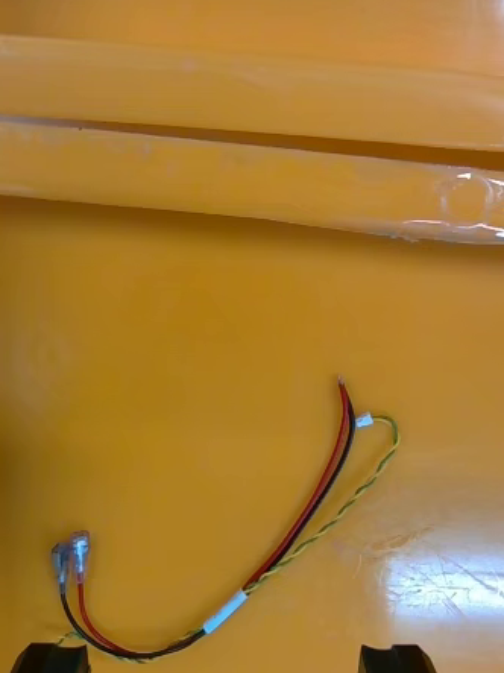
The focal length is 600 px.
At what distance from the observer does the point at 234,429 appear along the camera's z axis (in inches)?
8.71

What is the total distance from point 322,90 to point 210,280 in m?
0.088

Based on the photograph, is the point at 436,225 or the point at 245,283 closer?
the point at 436,225

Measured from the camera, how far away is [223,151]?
130mm

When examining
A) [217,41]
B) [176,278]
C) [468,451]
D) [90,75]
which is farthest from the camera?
[468,451]

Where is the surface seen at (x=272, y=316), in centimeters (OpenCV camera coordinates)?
(0.7, -0.7, 20.9)

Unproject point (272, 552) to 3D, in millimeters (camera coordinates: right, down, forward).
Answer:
(8, 87, 238)

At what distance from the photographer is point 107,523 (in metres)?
0.231

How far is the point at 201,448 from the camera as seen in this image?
223 mm

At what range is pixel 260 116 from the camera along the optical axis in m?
0.129

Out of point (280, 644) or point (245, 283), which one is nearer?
point (245, 283)

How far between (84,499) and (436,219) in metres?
0.166

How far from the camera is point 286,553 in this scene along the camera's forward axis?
23.8 cm

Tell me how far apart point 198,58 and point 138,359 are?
112 mm

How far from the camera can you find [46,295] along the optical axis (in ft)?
0.667

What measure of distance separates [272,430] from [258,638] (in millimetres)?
100

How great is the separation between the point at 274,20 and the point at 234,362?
10.8 centimetres

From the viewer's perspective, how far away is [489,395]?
0.222 m

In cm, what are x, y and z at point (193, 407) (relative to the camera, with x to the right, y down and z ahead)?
(-2.1, 2.6, 21.8)

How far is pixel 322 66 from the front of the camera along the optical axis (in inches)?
5.03

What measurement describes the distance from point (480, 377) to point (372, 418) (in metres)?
0.041

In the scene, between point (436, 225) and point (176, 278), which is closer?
point (436, 225)

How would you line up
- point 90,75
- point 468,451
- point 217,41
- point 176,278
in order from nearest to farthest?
point 90,75 < point 217,41 < point 176,278 < point 468,451
